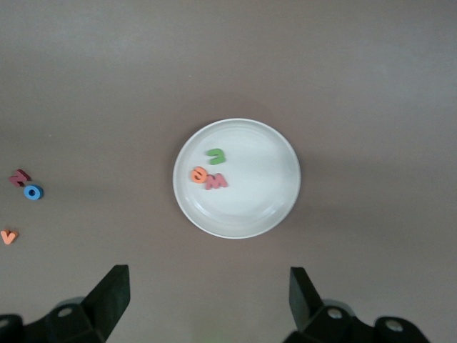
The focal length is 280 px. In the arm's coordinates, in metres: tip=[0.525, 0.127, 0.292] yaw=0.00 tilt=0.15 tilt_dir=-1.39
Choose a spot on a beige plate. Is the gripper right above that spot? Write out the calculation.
Beige plate: at (264, 204)
Going straight down, the gripper lands at: (217, 163)
Error right in the image ≈ 0.078 m
Error up in the image ≈ -0.073 m
Image right, in the arm's axes = (cos(yaw), sin(yaw)) = (cos(0.00), sin(0.00)) = (1.000, 0.000)
Image up, in the arm's axes = (-sin(yaw), cos(yaw)) = (0.000, 1.000)
Move = error right × image right + error up × image up = 0.078 × (1.000, 0.000) + (-0.073) × (0.000, 1.000) = (0.078, -0.073) m
Target = tip + move = (0.525, 0.127) + (0.078, -0.073) = (0.603, 0.054) m
Distance to move = √(0.078² + (-0.073)²) = 0.107 m
Lined up (within 0.02 m)? 0.107 ≥ 0.02, so no
